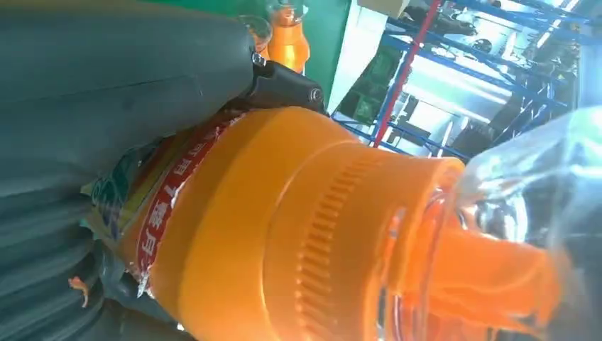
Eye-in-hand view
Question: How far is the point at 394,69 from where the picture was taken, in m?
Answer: The camera is 2.557m from the point at 394,69.

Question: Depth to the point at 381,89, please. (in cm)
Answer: I'd say 267.7cm.

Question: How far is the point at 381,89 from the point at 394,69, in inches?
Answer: Roughly 7.8in in a straight line.

